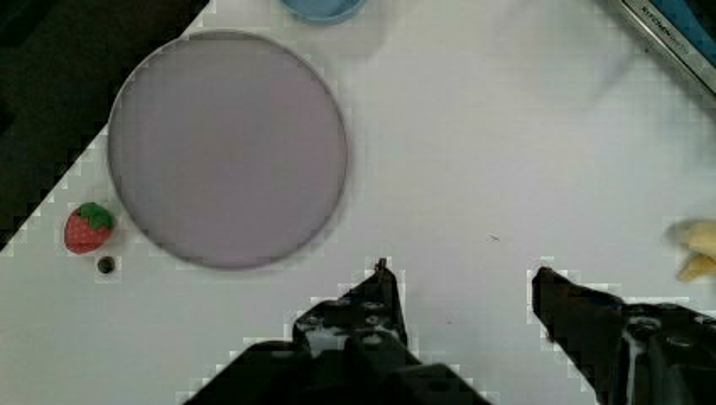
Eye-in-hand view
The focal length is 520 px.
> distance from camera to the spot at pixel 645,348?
I'd say 11.5cm.
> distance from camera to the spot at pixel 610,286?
I'd say 54.1cm.
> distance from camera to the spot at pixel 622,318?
I'd say 12.7cm.
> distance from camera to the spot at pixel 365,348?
I'd say 10.6cm.
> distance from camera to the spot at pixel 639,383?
I'd say 11.7cm.
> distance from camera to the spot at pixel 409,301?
I'd say 53.7cm.
